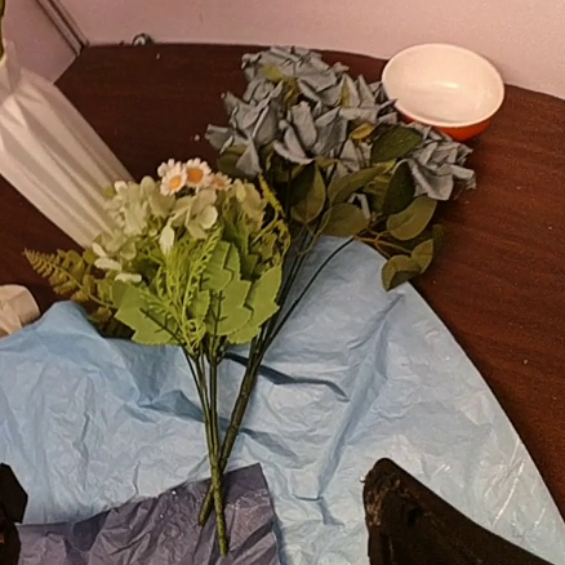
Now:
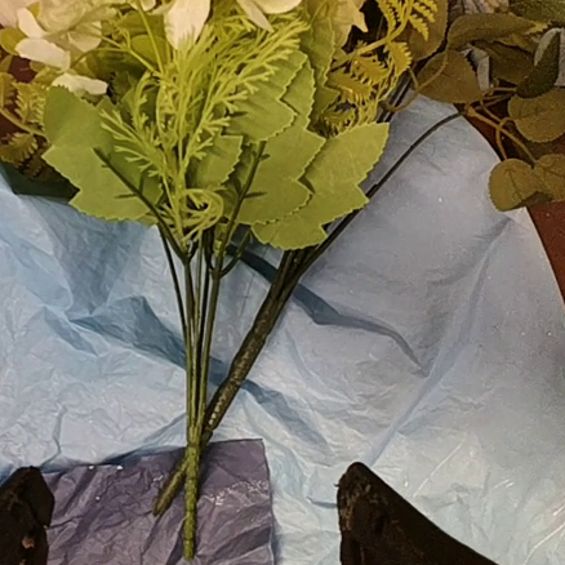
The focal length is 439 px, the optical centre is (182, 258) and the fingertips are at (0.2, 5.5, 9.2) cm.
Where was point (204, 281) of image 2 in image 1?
[208, 371]
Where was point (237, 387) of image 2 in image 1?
[236, 430]
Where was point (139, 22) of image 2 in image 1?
[152, 242]
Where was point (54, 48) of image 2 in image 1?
[113, 262]
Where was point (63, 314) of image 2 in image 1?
[135, 404]
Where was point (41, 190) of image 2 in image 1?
[116, 335]
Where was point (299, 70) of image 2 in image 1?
[228, 251]
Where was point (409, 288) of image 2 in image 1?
[336, 355]
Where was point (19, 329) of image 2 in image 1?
[110, 418]
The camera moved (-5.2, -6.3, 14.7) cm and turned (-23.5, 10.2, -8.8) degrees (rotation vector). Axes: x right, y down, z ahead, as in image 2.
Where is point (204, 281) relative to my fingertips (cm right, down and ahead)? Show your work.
In image 1: (208, 371)
Lens distortion: small
Without the rotation = (208, 371) rotated by (23.5, -10.2, 8.8) degrees = (126, 185)
Shift in y = 185 - 281 = -96 px
Pixels from centre = 185 - 258 = -73 px
Depth = (focal length × move down - pixels from centre × move ahead) / shift = (439 × (-6.3) - (-73) × 14.7) / (-96) = (-2765.7 - (-1073.1)) / (-96) = -1692.6 / (-96) = 17.6 cm
Right of the camera = (x - centre x) × depth / focal length = (204 - 182) × 17.6 / 439 = 0.9 cm
Down from the camera = (y - centre y) × depth / focal length = (281 - 258) × 17.6 / 439 = 0.9 cm
From the fingertips = (right, down, depth) - fingertips = (0.9, 0.9, 17.6) - (0.2, 5.5, 9.2) = (0.7, -4.6, 8.4) cm
If I closed now, would that point be between the fingertips? no
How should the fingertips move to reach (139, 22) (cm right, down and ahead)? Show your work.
In image 1: (152, 242)
Lens distortion: noticeable, but triangulation still works here
Without the rotation = (152, 242) rotated by (23.5, -10.2, 8.8) degrees = (81, 32)
Shift in x = 81 - 139 = -58 px
Pixels from centre = 81 - 182 = -101 px
Depth = (focal length × move right - pixels from centre × move ahead) / shift = (439 × (-5.2) - (-101) × 14.7) / (-58) = (-2282.8 - (-1484.7)) / (-58) = -798.1 / (-58) = 13.8 cm
Right of the camera ≈ -1.5 cm
Down from the camera ≈ -8.3 cm
From the fingertips = (right, down, depth) - fingertips = (-1.5, -8.3, 13.8) - (0.2, 5.5, 9.2) = (-1.7, -13.8, 4.6) cm
If I closed now, would that point be between the fingertips? no
